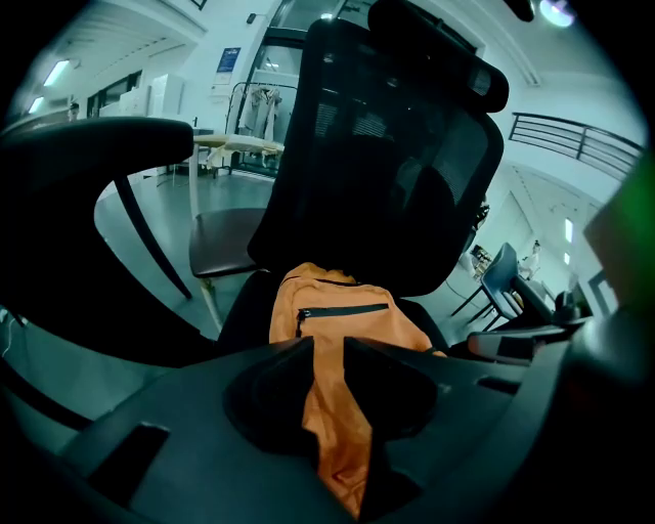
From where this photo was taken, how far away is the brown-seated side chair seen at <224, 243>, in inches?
15.3 inches.
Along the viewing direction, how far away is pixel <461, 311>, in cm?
132.5 centimetres.
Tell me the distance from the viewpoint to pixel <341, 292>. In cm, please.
27.0 centimetres.
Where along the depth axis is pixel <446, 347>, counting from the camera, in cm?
29.9 centimetres.
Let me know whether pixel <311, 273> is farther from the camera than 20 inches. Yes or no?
No.
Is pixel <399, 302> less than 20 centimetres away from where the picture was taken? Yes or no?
No.
